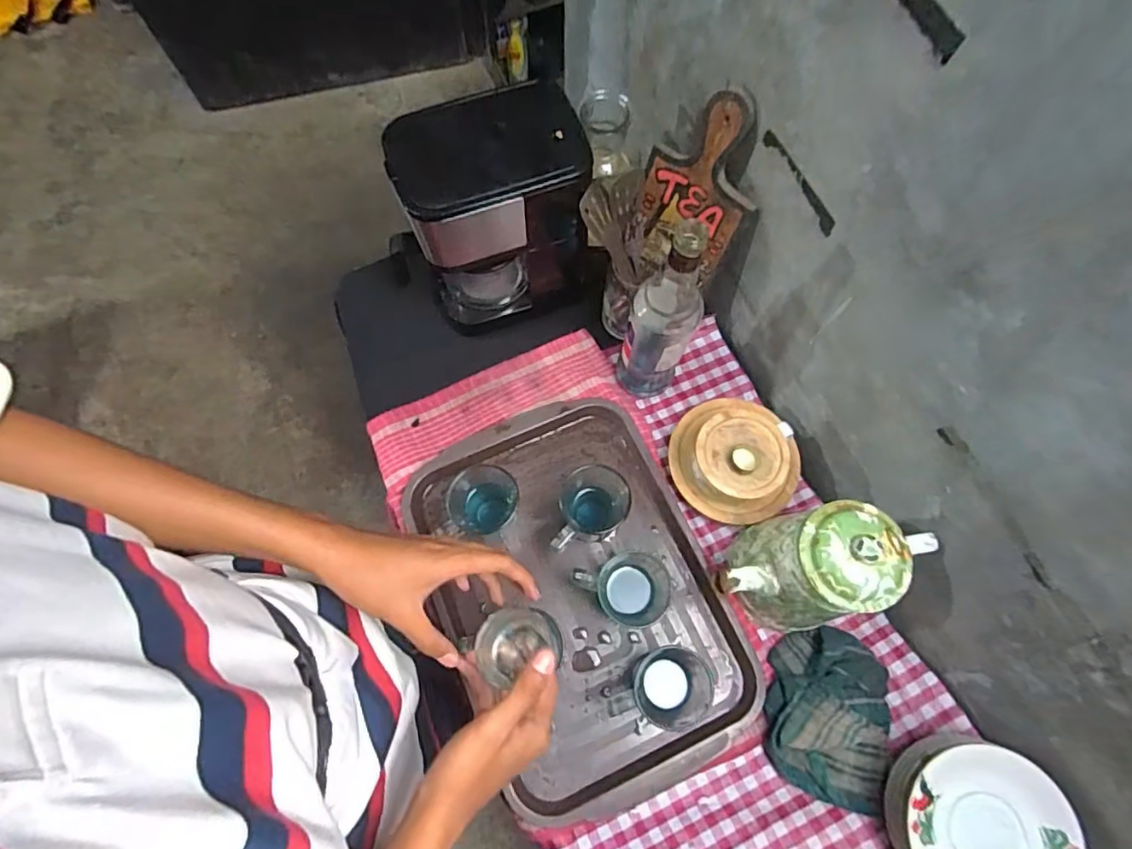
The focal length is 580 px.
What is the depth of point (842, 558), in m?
0.538
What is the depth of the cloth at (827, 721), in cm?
63.3
